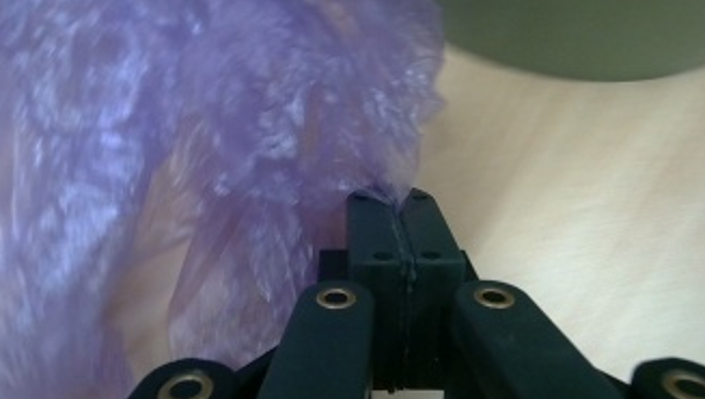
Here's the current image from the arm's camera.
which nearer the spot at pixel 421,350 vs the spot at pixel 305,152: The spot at pixel 421,350.
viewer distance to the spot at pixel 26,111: 0.118m.
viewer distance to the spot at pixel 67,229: 0.098m.
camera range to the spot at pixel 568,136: 0.131m.
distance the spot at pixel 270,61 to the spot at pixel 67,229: 0.064m.
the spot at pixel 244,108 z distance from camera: 0.116m.
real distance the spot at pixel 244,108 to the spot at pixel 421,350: 0.072m.
